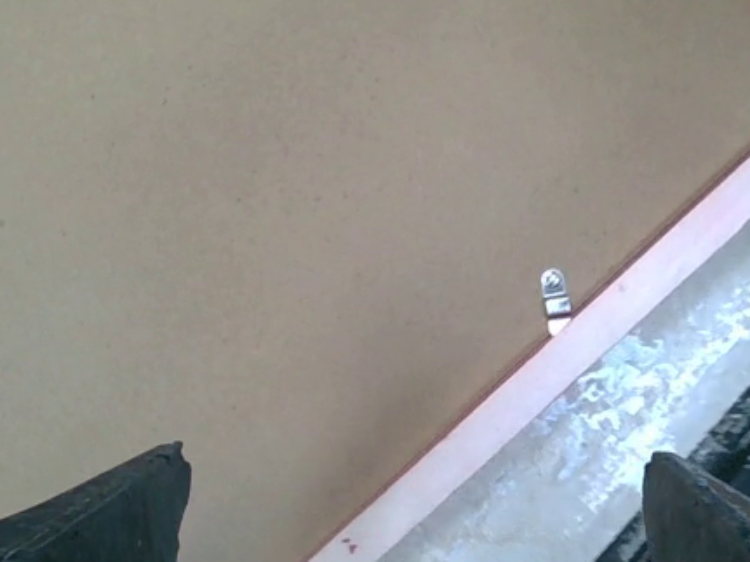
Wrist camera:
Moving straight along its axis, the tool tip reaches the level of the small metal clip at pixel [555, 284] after 0.11m.
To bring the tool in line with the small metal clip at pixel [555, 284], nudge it right.
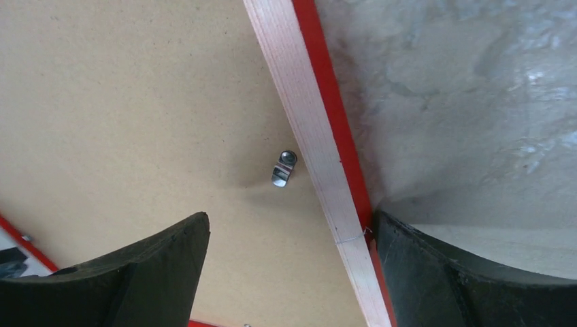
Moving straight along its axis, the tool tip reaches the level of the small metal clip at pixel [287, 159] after 0.02m.
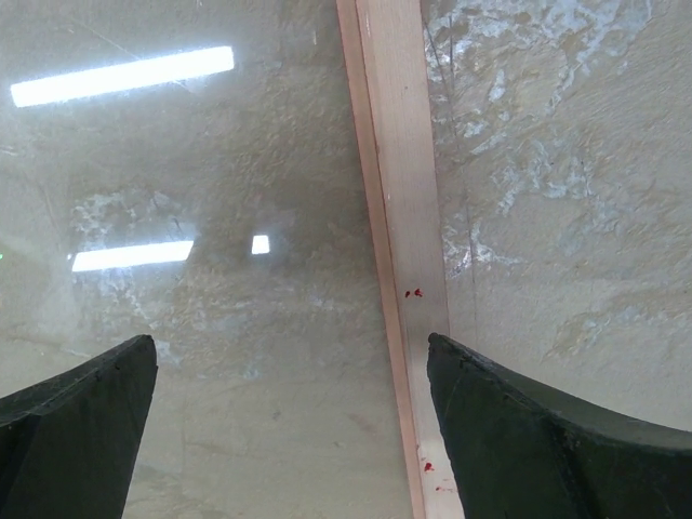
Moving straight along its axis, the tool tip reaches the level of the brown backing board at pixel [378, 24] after 0.07m.
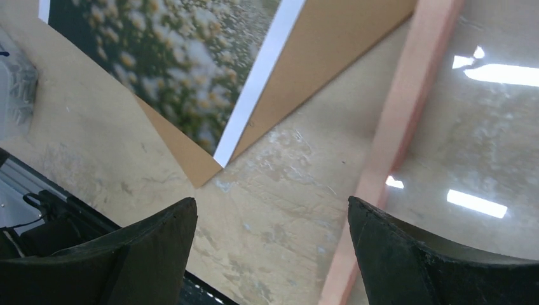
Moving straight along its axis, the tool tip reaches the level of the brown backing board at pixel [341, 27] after 0.10m.
